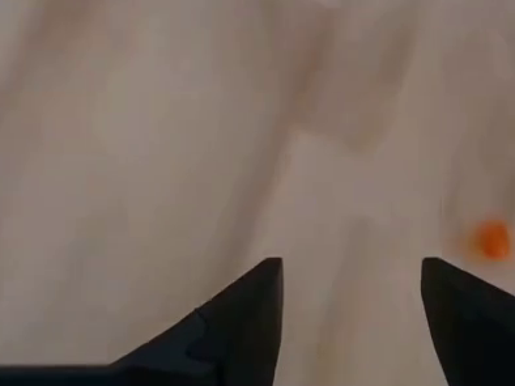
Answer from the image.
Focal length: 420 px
Sideways adjustment for the trinket near [494, 238] in millimetres?
Close to 90 mm to the right.

How far must the jaws travel forward to reach the level of the trinket near [494, 238] in millimetres?
Around 125 mm to go.

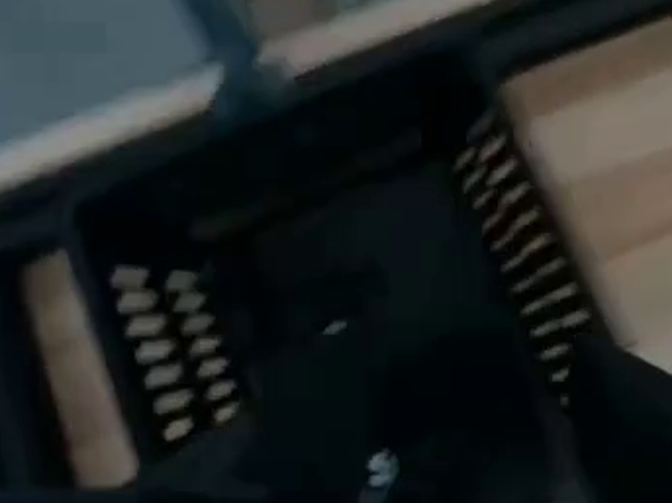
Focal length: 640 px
Sideways adjustment for the slotted tray near [361, 320] in millimetres?
Close to 30 mm to the left.

How far must the jaws travel forward to reach the level of the slotted tray near [361, 320] in millimetres?
Around 79 mm to go.

